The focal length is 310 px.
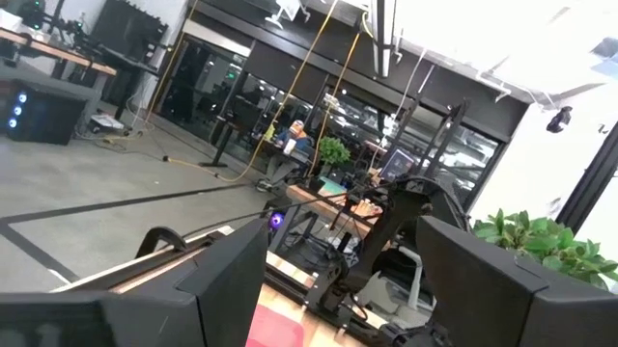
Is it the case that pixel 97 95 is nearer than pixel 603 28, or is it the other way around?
pixel 603 28

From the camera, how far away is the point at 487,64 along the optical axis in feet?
12.344

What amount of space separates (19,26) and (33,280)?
1.937 m

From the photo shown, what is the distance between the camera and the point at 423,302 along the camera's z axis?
212.6 cm

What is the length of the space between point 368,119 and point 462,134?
1287 mm

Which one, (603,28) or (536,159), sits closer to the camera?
(603,28)

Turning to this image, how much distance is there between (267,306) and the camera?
2.334 ft

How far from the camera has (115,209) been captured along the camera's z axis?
2.250 metres

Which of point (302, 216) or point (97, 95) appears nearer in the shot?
point (302, 216)

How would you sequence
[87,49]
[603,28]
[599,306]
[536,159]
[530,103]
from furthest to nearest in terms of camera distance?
[530,103] → [536,159] → [87,49] → [603,28] → [599,306]

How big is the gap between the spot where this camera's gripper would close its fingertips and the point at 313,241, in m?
2.780

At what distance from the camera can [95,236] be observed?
6.137 ft

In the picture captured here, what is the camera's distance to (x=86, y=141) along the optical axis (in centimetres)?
310.8

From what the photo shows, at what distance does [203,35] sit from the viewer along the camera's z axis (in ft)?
14.846

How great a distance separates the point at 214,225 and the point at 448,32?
327.6cm

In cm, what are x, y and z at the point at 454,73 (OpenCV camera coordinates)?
(191.9, -139.2, 420.0)

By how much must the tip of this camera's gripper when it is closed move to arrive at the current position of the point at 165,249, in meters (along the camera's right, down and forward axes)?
(-0.341, 0.145, 0.593)

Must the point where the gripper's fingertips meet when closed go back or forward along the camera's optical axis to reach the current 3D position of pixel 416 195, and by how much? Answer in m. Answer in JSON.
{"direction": "forward", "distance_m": 0.558}

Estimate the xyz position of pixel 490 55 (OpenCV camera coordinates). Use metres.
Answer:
(2.045, -1.396, 3.564)

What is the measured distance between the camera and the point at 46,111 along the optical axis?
2.570 metres

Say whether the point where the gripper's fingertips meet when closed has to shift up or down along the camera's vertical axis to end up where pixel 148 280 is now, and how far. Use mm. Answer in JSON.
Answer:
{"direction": "down", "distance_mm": 183}

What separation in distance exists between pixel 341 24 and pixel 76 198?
12.390 ft

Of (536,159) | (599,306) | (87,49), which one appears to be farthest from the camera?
(536,159)

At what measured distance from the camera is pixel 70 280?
1503 millimetres

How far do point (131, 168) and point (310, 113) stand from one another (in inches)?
93.10

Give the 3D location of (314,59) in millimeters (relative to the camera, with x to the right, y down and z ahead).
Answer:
(29, -1657, 4405)

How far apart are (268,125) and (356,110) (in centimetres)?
129.7
